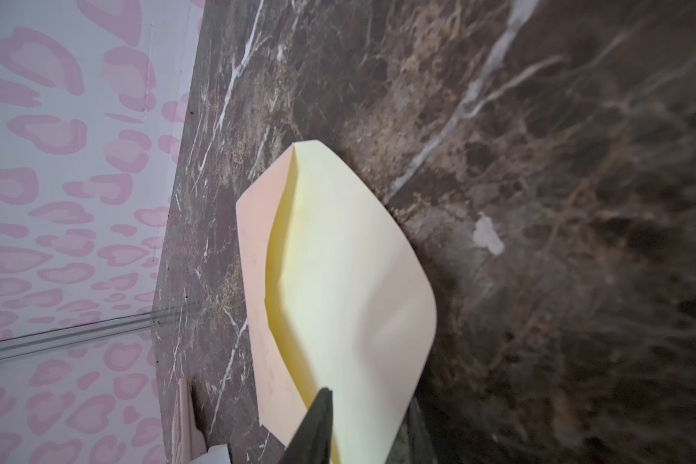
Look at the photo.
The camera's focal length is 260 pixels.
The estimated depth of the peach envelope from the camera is 0.12 metres.
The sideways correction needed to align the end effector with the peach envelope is 0.01 metres left.
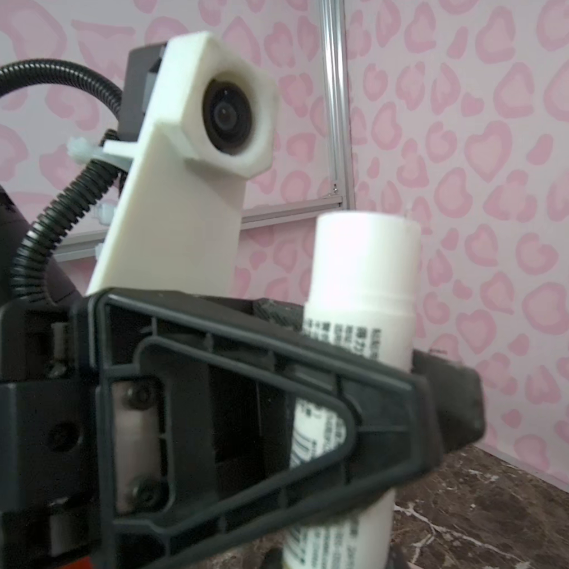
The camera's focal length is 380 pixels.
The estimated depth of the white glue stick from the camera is 0.08 metres.
